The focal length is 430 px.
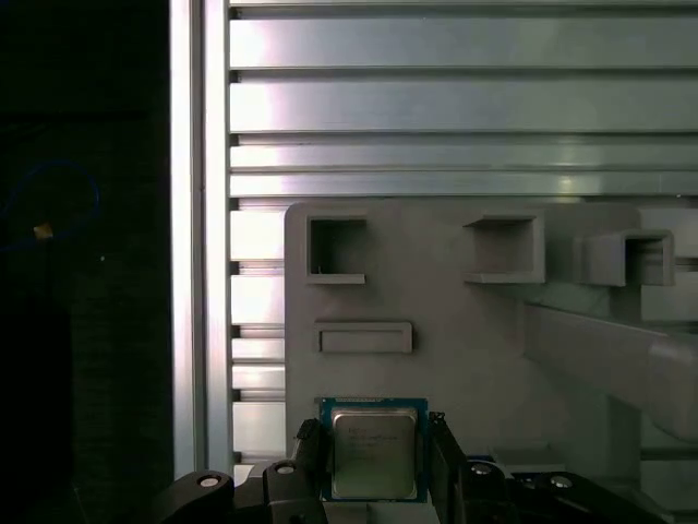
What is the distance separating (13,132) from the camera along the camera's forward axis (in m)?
1.13

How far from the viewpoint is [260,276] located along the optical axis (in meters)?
0.27

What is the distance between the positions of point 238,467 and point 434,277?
17.1 centimetres

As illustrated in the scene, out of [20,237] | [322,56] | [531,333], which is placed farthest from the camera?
[20,237]

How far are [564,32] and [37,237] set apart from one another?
1.29 metres

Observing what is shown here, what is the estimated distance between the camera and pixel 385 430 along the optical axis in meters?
0.15

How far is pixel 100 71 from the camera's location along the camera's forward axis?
1.13 metres

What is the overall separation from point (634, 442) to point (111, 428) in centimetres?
122.4

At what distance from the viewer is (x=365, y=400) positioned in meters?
0.15

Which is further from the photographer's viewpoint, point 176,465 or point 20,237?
point 20,237

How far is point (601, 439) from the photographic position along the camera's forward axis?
26.4 centimetres

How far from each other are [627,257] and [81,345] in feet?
4.12

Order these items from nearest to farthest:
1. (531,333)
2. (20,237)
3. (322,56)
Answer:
1. (531,333)
2. (322,56)
3. (20,237)

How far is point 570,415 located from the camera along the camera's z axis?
10.38 inches

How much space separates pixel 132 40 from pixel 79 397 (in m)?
0.95

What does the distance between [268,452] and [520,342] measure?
171 mm

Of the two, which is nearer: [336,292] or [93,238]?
[336,292]

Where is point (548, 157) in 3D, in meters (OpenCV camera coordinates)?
(0.125, -0.069, 0.269)

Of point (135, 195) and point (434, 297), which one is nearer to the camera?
point (434, 297)

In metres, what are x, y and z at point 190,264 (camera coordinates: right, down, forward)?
(-0.099, -0.002, 0.268)

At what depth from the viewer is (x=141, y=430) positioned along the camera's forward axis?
3.706 ft

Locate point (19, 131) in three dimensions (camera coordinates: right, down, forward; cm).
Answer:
(-87.5, -35.9, 112.9)

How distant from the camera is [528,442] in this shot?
263mm
